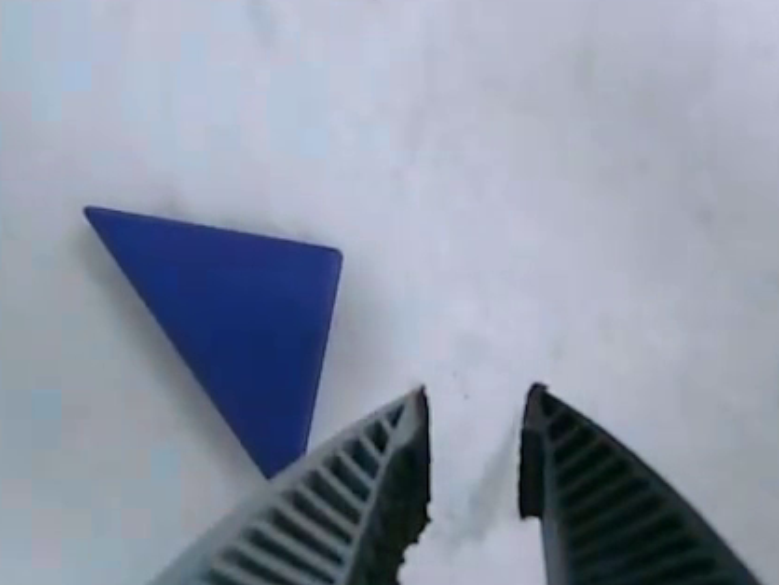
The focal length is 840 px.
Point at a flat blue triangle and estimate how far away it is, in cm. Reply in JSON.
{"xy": [235, 319], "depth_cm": 14.7}
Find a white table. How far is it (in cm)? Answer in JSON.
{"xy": [628, 12], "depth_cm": 16.2}
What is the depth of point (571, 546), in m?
0.097
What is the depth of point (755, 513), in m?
0.157
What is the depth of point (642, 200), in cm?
15.9
